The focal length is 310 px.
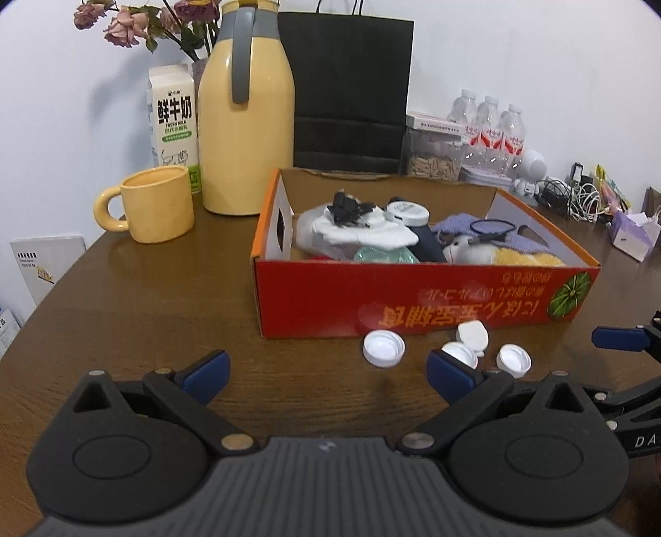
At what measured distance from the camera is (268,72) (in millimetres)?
321

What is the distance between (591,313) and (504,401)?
1.080ft

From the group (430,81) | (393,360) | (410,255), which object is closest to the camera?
(393,360)

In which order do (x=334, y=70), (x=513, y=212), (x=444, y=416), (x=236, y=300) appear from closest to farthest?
1. (x=444, y=416)
2. (x=236, y=300)
3. (x=513, y=212)
4. (x=334, y=70)

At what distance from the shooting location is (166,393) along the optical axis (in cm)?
7.7

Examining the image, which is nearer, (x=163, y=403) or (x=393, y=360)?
(x=163, y=403)

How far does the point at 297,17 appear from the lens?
0.379m

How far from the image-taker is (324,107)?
0.468m

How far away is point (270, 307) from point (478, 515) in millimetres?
183

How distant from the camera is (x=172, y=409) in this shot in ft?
0.227

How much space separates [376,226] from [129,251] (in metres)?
0.292

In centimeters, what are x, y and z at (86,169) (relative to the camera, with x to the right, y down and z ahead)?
(-61.3, -26.9, 56.8)

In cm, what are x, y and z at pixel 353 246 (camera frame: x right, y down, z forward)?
(2.0, -2.3, 24.1)

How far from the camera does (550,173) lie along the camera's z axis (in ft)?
2.105

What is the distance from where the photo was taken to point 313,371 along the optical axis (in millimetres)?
204

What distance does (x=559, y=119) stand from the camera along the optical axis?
55.3 cm

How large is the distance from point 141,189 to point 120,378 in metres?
0.220

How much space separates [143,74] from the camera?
473mm

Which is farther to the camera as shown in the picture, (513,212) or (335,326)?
(513,212)

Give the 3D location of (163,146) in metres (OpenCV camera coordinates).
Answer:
(-0.264, -0.208, 0.413)

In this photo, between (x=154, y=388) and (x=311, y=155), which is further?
(x=311, y=155)

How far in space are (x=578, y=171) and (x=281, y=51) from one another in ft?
2.594

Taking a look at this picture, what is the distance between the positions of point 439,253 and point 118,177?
28.58 inches
